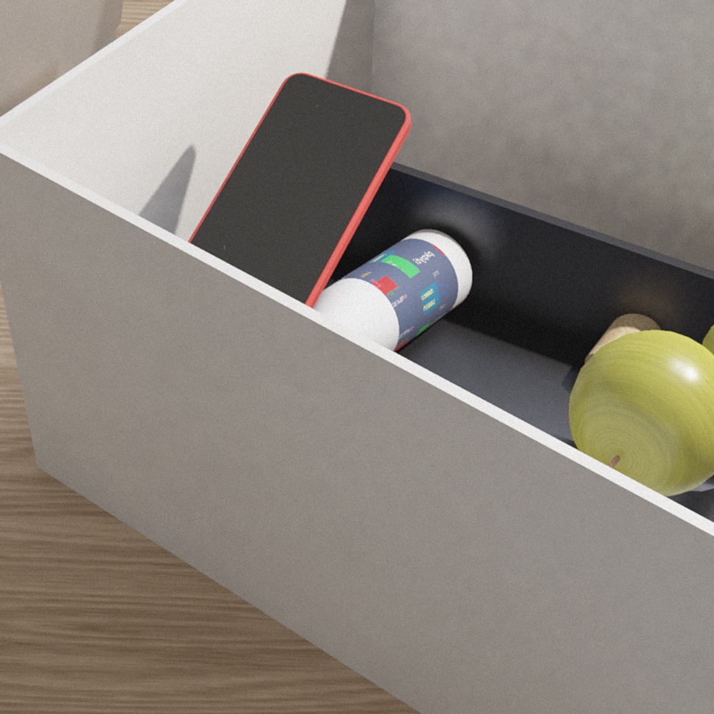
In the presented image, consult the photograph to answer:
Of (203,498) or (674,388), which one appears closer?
(674,388)

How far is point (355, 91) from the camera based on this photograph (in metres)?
0.714

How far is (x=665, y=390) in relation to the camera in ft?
1.899

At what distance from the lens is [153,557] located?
74.1 cm

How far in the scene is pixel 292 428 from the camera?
1.983 feet

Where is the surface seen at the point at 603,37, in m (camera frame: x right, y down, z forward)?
(0.129, -0.167, 0.765)

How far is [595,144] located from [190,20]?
241mm

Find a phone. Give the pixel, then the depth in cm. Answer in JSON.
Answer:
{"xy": [303, 184], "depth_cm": 69.3}

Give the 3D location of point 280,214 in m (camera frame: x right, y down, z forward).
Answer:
(-0.036, -0.067, 0.686)

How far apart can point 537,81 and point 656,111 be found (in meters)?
0.072

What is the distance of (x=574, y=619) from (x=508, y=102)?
36.2 centimetres

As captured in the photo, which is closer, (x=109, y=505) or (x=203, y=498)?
(x=203, y=498)

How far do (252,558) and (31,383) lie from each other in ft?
0.464

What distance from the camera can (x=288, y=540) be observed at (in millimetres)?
662

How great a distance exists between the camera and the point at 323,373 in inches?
22.34

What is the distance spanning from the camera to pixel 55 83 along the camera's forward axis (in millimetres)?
647

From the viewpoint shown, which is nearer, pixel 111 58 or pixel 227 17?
pixel 111 58

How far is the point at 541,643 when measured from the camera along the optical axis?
1.930ft
